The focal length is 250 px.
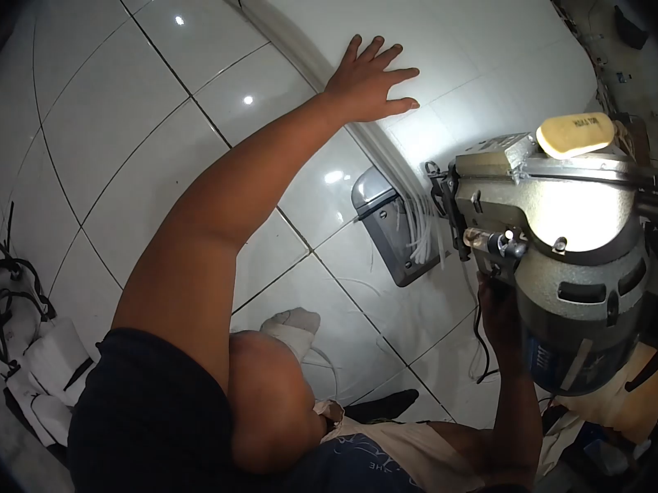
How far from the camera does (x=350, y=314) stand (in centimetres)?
52.7

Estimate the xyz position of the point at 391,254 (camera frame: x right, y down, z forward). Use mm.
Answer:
(129, 16, 512)

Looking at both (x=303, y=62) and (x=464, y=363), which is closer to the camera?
(x=303, y=62)

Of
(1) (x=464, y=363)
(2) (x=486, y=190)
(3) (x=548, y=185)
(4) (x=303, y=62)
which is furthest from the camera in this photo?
(1) (x=464, y=363)

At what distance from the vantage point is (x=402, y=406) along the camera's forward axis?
0.610 meters

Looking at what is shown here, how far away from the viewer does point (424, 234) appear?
16.81 inches

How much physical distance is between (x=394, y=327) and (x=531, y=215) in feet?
1.484

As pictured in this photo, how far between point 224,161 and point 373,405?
69.2cm

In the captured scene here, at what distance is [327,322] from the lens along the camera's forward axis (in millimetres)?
523

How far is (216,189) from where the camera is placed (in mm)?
205

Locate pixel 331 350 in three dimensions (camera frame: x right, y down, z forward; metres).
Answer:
(0.006, 0.236, 0.538)

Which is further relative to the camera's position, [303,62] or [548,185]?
[303,62]

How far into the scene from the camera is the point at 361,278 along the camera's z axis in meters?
0.513

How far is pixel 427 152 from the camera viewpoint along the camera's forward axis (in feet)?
1.110

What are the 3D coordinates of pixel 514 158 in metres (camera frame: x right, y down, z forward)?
(0.162, -0.078, 0.167)

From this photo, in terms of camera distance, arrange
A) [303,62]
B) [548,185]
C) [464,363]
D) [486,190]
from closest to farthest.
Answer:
[548,185], [486,190], [303,62], [464,363]

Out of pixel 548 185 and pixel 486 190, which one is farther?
pixel 486 190

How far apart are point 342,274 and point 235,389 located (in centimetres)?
37.8

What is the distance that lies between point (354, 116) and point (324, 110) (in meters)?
0.050

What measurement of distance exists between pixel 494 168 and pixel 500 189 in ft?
0.065

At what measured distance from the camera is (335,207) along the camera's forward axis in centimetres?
47.3

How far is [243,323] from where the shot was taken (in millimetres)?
497

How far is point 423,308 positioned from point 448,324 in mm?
115
